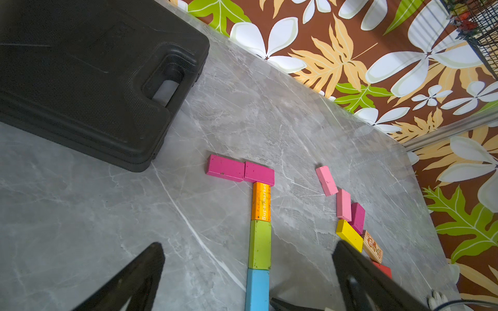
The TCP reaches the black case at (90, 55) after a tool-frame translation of 172 millimetres left, 92 millimetres up and 153 millimetres forward.
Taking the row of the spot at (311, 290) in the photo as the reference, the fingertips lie above it.
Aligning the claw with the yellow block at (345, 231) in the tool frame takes 197 millimetres right and 203 millimetres down.
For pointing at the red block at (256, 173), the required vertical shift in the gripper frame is down.
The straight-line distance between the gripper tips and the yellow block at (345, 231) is 338 millimetres.
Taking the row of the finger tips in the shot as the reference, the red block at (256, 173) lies above it.
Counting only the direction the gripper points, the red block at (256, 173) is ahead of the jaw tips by 193 millimetres.
